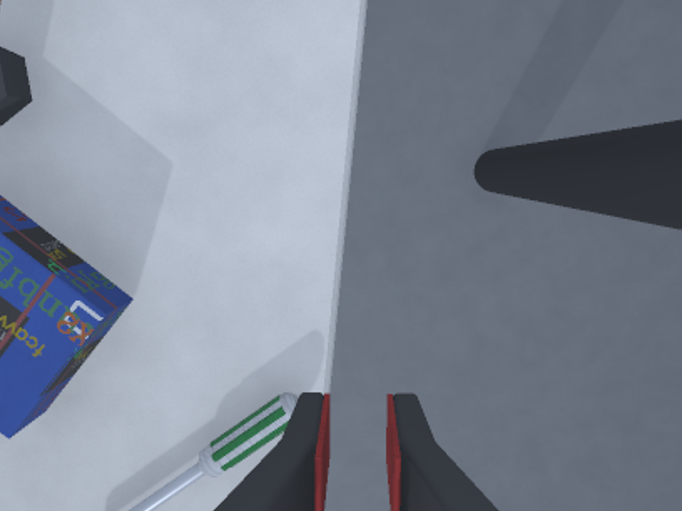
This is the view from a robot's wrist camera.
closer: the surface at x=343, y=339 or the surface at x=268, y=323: The surface at x=268, y=323.
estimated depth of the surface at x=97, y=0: 227 millimeters.
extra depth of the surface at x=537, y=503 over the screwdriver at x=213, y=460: 954 millimeters.
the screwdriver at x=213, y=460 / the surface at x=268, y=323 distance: 66 millimeters.
